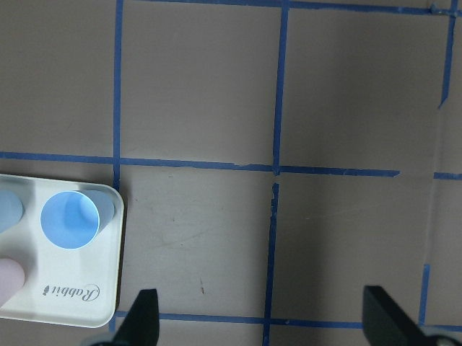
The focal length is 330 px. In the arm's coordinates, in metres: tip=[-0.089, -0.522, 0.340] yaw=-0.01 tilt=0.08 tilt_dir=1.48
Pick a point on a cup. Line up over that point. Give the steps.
Cup: at (74, 216)
Where the gripper would land: (241, 203)
Offset right in the picture: about -0.244 m
Offset up in the picture: about -0.010 m
Picture right, in the arm's axes = (cos(yaw), sin(yaw)) = (cos(-0.01), sin(-0.01)) = (1.000, -0.010)
Picture up, in the arm's axes = (-sin(yaw), cos(yaw)) = (0.010, 1.000)
Move = offset right * picture right + offset up * picture up = -0.244 * (1.000, -0.010) + (-0.010) * (0.010, 1.000) = (-0.244, -0.008) m
Goal = tip + move = (-0.089, -0.522) + (-0.244, -0.008) = (-0.333, -0.530) m
Length of the move = sqrt((-0.244)^2 + (-0.008)^2) = 0.244 m
Lined up before moving (within 0.02 m)? 0.244 >= 0.02, so no
